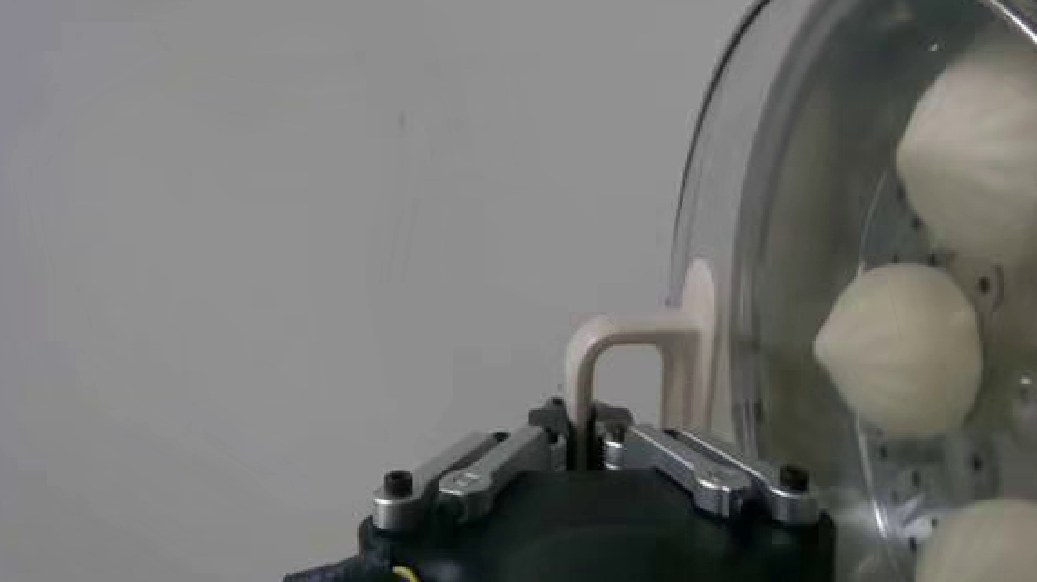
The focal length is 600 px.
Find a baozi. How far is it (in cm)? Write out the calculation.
Location: (900, 350)
Edge pixels: (850, 408), (964, 294)
Apparent size = sqrt((964 - 850)^2 + (408 - 294)^2) = 161 px
Actual size ≈ 7.0 cm
Depth = focal length * actual size / apparent size = 600 * 7.0 / 161 = 26.1 cm
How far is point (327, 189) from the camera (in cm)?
51.2
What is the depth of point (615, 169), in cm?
50.3
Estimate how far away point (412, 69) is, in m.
0.501
